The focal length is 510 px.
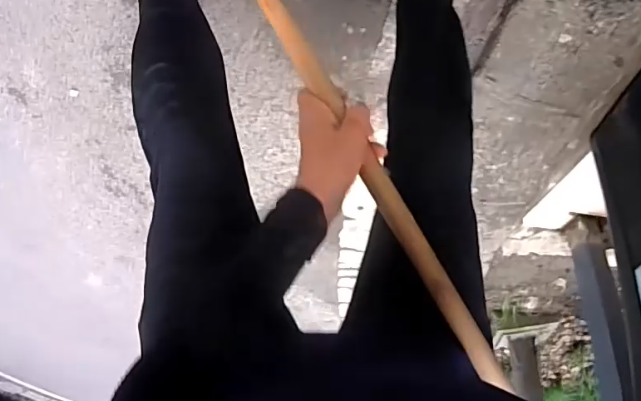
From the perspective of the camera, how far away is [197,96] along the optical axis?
65.2 centimetres

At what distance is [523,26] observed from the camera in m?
0.916

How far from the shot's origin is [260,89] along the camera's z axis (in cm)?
113.9

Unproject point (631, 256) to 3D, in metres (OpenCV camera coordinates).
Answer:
(0.641, 0.135, 0.917)

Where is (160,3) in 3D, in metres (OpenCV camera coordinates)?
(-0.260, -0.308, 0.744)

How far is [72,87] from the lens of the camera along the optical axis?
1.142 metres

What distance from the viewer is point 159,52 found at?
0.679m

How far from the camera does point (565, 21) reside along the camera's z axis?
0.867 m

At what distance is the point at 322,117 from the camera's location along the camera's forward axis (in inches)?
18.65

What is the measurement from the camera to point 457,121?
1.875ft

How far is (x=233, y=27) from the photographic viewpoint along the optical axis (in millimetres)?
984
